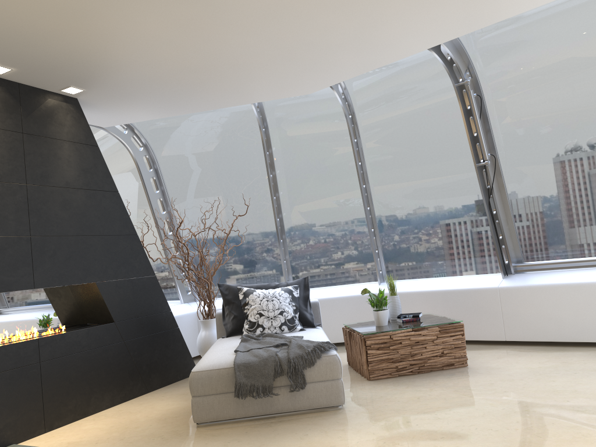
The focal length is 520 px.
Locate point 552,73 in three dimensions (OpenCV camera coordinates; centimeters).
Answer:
(251, -149, 510)

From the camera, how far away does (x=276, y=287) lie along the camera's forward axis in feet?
18.1

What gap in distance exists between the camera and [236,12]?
3.57m

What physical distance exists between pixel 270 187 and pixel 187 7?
3344 mm

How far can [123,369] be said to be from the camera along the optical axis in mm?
4929

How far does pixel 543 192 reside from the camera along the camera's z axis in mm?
5481

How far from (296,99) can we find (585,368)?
165 inches

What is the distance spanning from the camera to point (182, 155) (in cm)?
693

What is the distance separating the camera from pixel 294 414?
3.87 metres

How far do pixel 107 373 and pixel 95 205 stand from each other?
1.57m

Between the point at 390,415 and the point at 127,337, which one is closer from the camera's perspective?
the point at 390,415

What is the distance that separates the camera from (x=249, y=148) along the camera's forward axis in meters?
6.82

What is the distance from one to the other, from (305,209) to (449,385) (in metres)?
3.31

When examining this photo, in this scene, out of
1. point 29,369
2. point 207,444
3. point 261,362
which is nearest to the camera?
point 207,444

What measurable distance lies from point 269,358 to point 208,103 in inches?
113

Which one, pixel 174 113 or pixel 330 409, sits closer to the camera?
pixel 330 409

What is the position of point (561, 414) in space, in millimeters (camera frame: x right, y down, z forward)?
(1671, 1207, 3267)

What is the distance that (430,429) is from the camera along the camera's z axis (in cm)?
325

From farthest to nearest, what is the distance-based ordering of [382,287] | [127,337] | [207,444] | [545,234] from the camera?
[382,287]
[545,234]
[127,337]
[207,444]

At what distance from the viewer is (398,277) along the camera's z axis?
271 inches

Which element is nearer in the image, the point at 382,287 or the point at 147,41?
the point at 147,41

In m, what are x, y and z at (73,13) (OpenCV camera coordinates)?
(-1.46, -1.36, 3.34)

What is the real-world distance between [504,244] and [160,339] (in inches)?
155
